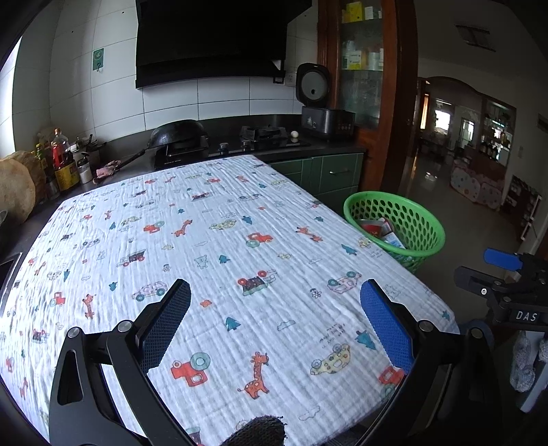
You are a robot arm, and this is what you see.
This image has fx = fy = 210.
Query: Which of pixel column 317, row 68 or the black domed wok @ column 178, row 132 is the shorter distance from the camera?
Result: black domed wok @ column 178, row 132
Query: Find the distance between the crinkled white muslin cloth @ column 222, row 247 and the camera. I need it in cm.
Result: 33
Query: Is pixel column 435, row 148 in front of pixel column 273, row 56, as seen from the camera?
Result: No
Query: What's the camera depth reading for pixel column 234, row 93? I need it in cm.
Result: 111
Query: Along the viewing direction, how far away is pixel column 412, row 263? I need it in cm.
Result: 37
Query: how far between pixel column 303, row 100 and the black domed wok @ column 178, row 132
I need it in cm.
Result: 80
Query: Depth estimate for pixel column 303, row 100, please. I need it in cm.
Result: 118
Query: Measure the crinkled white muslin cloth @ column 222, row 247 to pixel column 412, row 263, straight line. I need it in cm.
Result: 38
